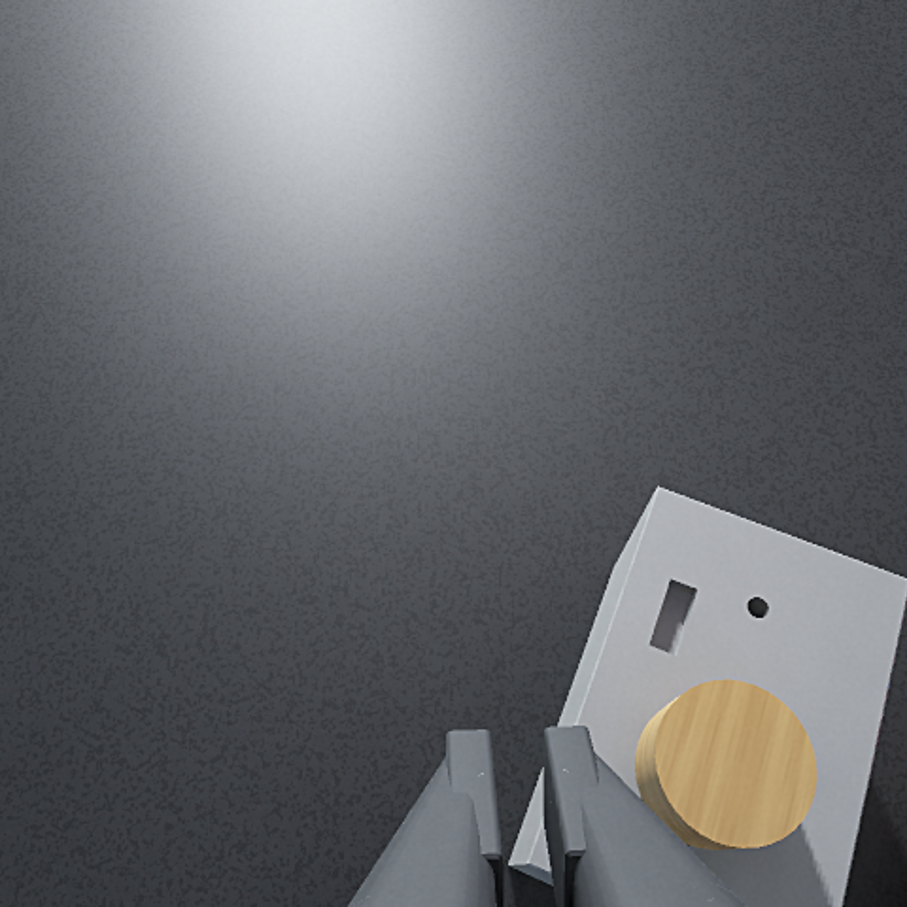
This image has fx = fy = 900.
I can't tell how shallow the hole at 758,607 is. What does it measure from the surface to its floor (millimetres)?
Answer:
10 millimetres
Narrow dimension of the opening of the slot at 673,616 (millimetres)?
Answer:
7 millimetres
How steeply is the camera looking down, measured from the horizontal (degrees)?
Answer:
65°
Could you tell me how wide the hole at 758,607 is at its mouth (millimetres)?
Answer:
5 millimetres
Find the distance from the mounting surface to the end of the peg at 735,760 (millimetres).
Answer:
22 millimetres
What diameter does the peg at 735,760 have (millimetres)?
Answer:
32 millimetres
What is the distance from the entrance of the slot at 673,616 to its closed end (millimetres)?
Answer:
5 millimetres
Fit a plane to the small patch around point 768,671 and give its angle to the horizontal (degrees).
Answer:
0°
